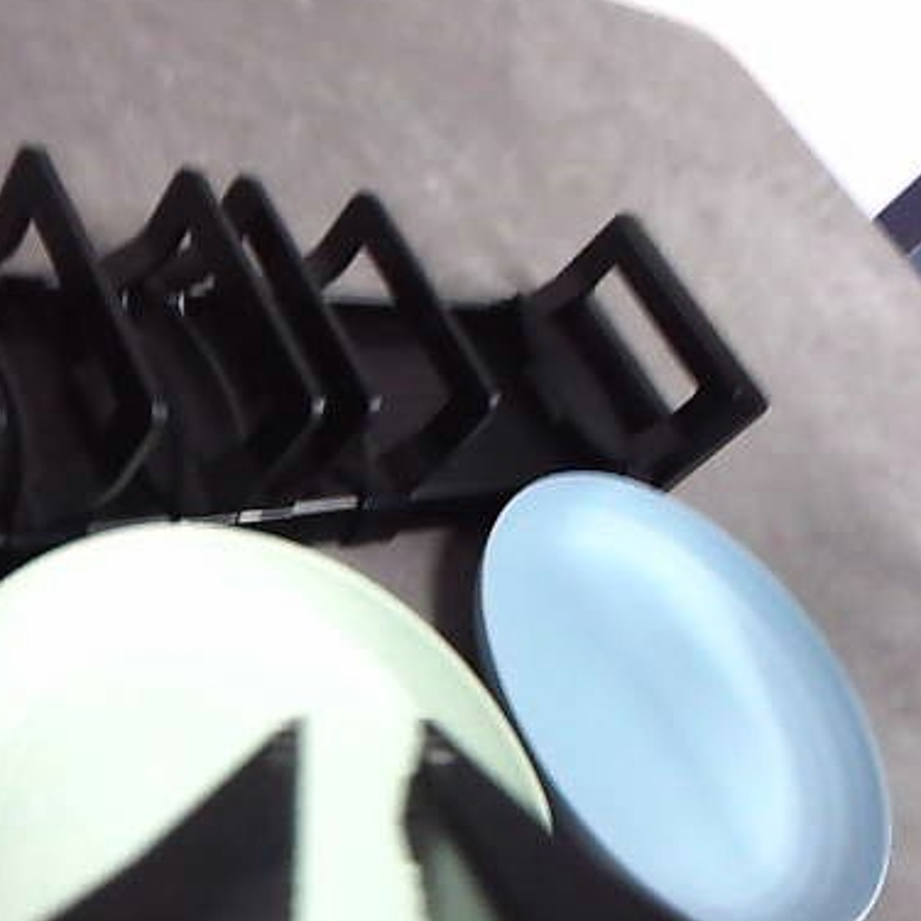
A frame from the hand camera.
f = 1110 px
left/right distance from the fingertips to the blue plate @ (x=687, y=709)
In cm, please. 13.5 centimetres right, approximately.
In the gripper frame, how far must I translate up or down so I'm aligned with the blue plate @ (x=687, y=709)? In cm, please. Go 15.7 centimetres down.
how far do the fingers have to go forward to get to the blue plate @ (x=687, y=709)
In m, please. That'd be 0.290 metres.
